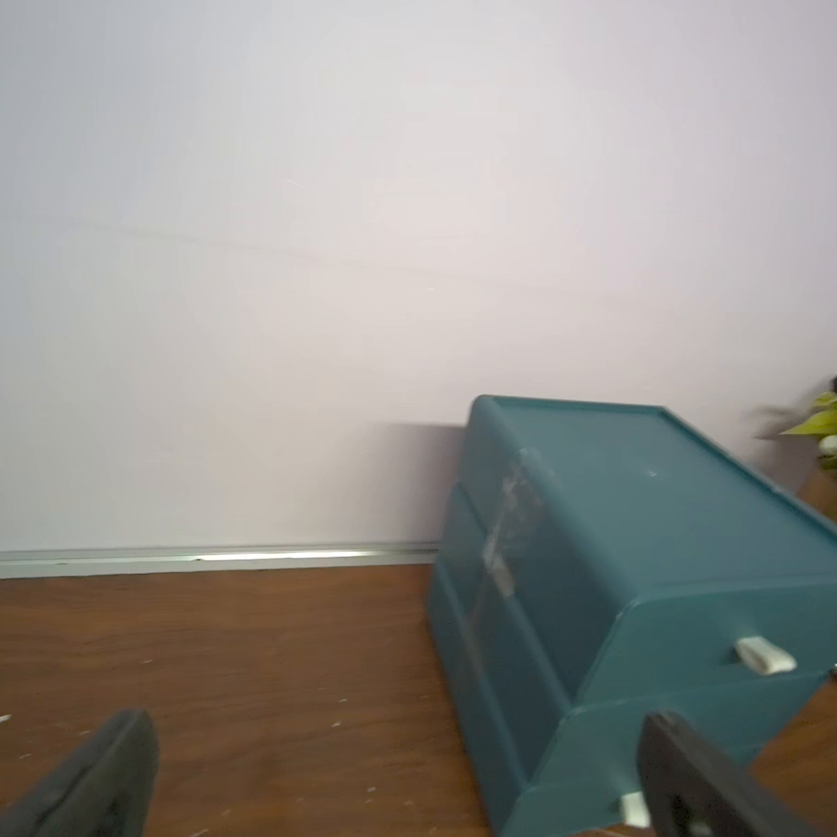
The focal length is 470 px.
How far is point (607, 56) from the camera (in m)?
0.363
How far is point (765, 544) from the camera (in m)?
0.255
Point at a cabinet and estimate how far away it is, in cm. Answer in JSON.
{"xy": [642, 579], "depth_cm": 21.2}
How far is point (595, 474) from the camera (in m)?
0.290
